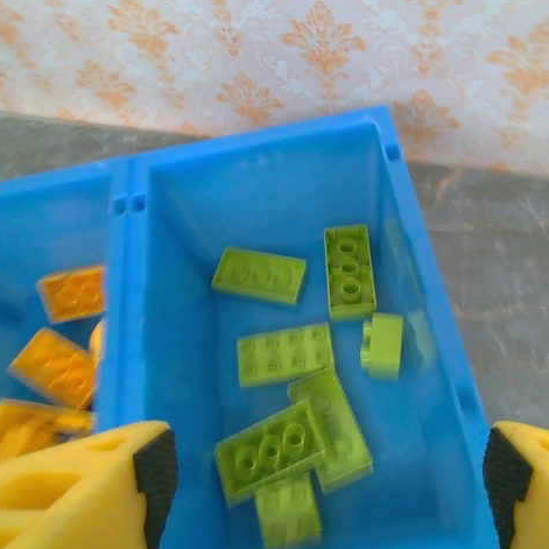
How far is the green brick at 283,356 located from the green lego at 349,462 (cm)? ~7.9 centimetres
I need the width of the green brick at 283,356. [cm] ~3.3 centimetres
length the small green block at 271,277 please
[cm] ~6.5 centimetres
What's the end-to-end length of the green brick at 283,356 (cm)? ~6.2 centimetres
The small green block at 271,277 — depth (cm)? ~32.8 centimetres
